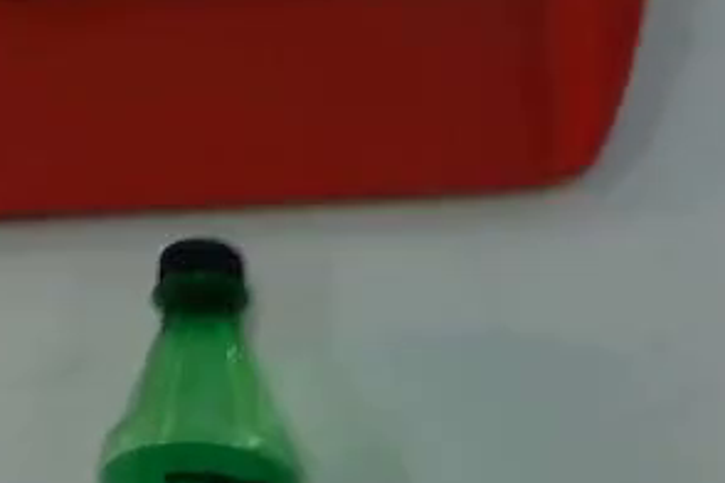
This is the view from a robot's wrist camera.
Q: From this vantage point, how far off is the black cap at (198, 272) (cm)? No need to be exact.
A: 47 cm
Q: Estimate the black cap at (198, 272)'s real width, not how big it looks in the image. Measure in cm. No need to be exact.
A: 3 cm
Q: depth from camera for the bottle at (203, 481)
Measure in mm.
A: 413 mm
